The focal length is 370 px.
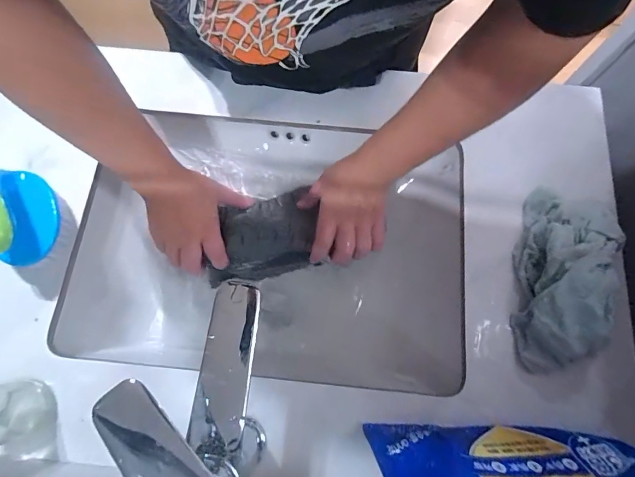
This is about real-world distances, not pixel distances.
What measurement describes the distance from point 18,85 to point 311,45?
246 mm

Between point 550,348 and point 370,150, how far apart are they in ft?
0.904

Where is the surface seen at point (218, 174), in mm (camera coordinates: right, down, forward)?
(-140, -91, 520)

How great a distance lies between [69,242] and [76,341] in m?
0.116

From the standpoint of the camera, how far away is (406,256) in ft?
1.597

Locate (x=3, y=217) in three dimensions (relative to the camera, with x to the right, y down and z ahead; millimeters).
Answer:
(-295, -20, 343)

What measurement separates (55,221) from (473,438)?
461 mm

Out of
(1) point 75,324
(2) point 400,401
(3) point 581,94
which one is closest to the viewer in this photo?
(2) point 400,401

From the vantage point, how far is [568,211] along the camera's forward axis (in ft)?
1.320

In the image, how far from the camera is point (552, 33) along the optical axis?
0.266 metres

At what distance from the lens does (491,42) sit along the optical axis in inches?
11.85

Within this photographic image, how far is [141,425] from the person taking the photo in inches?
8.54

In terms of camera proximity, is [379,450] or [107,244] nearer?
[379,450]

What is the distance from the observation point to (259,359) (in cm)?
49.1

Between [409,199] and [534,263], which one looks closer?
[534,263]

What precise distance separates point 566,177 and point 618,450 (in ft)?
1.016

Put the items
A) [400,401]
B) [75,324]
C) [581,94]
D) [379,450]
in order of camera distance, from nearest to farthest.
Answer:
[379,450]
[400,401]
[75,324]
[581,94]

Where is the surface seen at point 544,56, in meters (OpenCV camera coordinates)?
(0.171, -0.137, 0.278)

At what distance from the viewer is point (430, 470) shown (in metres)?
0.293

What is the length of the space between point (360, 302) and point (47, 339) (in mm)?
366

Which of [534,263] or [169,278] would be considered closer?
[534,263]

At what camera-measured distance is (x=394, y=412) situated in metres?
0.368

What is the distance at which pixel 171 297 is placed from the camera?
0.504m
